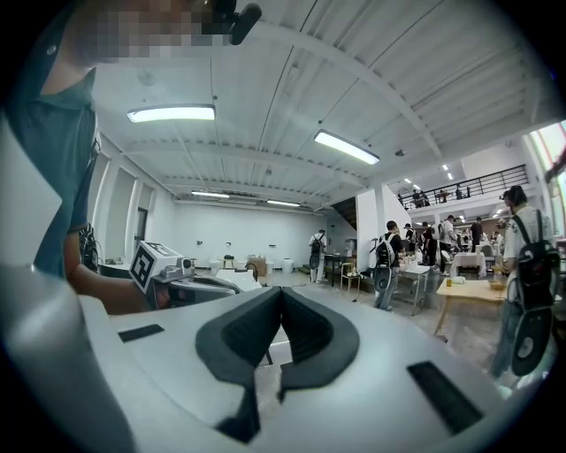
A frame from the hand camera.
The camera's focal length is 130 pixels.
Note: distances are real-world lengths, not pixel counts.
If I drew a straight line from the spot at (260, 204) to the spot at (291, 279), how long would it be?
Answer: I'd say 2.77 meters.
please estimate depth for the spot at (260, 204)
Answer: The spot at (260, 204) sits about 4.73 meters away.
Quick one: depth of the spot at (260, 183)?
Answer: The spot at (260, 183) sits about 3.77 meters away.
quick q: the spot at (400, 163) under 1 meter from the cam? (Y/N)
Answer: N
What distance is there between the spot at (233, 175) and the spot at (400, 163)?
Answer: It's about 3.97 meters.
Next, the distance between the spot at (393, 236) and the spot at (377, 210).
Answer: Roughly 1.05 meters in a straight line.
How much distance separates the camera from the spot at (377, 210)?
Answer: Estimated at 2.76 meters.
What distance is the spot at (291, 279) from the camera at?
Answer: About 4.11 meters.
